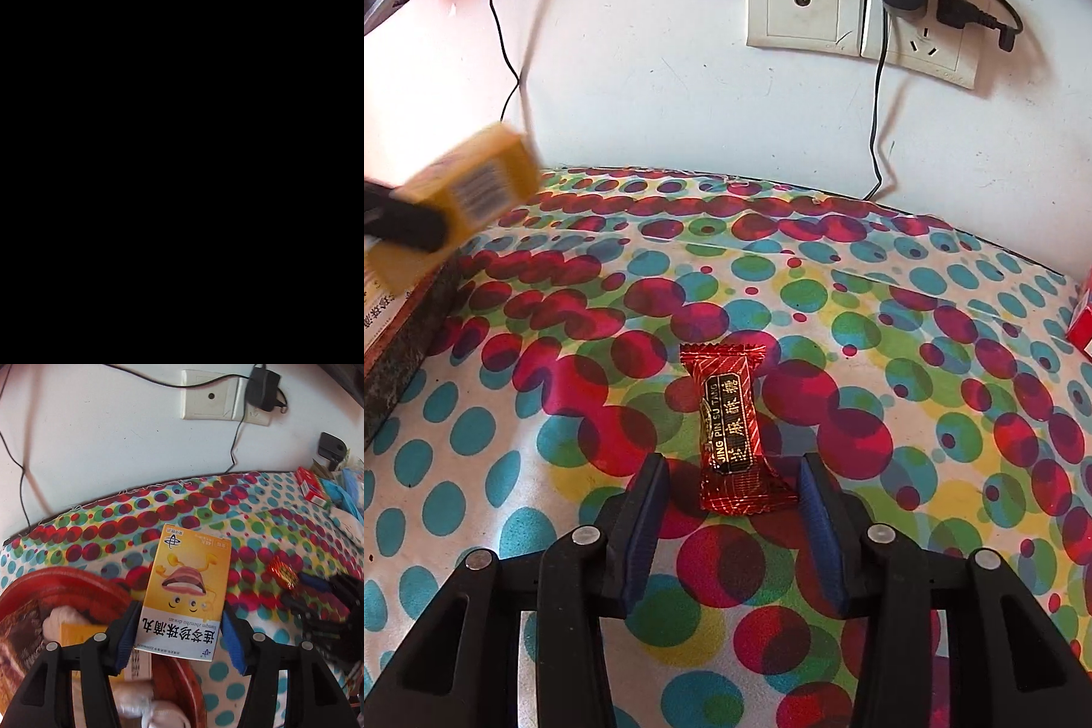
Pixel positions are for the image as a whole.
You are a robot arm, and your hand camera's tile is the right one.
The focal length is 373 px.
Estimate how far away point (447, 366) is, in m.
0.158
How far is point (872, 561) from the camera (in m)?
0.068
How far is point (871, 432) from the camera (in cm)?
13.8
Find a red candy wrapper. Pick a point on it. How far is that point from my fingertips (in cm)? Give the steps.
Where the fingertips would meet: at (735, 472), depth ≈ 12.9 cm
Red candy wrapper: at (733, 432), depth ≈ 11.8 cm
Forward = object depth - fingertip depth = 11.8 - 12.9 = -1.1 cm
Right of the fingertips ≈ -0.1 cm
Down from the fingertips ≈ -1.7 cm
Straight-line distance = √(forward² + right² + down²) = √((-1.1)² + (-0.1)² + (-1.7)²) = 2.0 cm
